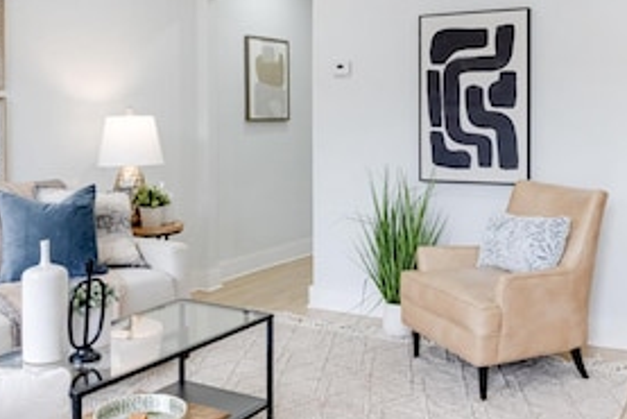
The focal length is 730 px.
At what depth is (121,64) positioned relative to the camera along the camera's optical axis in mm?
4616

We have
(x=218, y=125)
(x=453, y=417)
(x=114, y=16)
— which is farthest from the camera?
(x=218, y=125)

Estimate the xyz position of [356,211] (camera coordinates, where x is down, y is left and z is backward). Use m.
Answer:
(0.00, -0.28, -4.66)

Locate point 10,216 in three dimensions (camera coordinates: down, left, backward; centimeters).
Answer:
(1, 137, -346)

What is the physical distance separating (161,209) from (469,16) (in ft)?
7.16

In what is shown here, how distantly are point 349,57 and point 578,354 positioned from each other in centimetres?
222

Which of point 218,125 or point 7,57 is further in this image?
point 218,125

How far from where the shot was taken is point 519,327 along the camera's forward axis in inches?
125

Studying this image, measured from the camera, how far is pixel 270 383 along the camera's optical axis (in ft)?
9.57

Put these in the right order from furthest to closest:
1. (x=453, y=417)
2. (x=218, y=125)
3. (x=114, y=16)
(x=218, y=125) → (x=114, y=16) → (x=453, y=417)

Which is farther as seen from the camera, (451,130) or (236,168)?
(236,168)

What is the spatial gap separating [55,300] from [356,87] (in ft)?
8.69

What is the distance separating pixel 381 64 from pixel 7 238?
229 cm

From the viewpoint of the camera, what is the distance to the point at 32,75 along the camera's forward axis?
13.5 ft

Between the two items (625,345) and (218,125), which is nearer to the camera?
(625,345)

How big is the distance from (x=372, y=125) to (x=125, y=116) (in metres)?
1.48

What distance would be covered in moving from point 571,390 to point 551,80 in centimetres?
163

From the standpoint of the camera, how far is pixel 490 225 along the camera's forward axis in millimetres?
3691

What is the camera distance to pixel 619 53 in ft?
12.1

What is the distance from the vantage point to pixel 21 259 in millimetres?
3423

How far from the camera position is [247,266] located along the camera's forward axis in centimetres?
574

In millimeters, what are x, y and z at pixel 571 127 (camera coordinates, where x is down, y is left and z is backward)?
(-448, -1414, -3888)

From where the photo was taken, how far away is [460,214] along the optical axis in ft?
14.1
